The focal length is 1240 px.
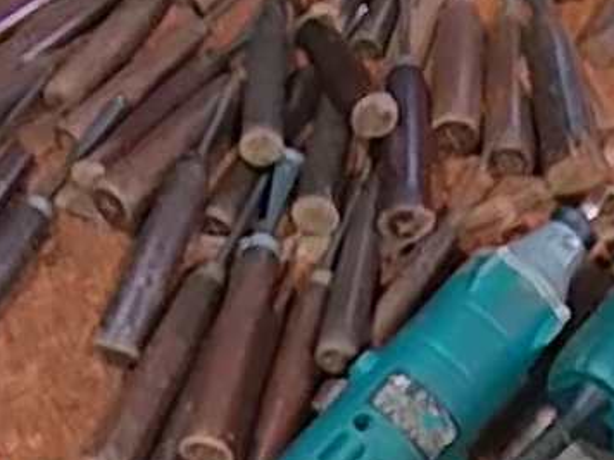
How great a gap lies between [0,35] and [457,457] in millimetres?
358

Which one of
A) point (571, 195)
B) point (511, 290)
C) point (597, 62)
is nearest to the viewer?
point (511, 290)

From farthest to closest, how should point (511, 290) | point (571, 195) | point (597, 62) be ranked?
point (597, 62)
point (571, 195)
point (511, 290)

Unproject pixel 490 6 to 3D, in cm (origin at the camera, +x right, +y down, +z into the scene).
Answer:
(10.6, -12.9, 70.5)

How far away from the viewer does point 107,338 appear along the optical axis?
1.859ft

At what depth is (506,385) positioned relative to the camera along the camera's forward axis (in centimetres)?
52.5

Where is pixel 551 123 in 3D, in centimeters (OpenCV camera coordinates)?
(12.2, -5.4, 61.2)

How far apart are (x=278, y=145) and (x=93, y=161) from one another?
0.095m

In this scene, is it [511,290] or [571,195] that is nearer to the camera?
[511,290]

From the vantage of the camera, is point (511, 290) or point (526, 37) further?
point (526, 37)

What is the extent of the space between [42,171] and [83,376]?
0.122m

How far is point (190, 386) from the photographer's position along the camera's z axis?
21.37 inches

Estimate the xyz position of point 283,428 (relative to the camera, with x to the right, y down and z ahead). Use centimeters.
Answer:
(-1.0, 8.5, 53.4)

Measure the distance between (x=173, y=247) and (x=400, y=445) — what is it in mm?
161

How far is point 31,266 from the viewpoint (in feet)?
1.978

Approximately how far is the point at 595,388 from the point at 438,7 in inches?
11.19

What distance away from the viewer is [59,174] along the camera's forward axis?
637mm

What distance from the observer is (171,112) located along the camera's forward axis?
0.643 meters

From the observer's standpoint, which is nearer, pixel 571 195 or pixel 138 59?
pixel 571 195

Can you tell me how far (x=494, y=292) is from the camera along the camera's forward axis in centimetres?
52.3

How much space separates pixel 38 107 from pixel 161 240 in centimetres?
12.2

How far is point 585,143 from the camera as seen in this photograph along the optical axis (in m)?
0.605

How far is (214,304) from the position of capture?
0.566m
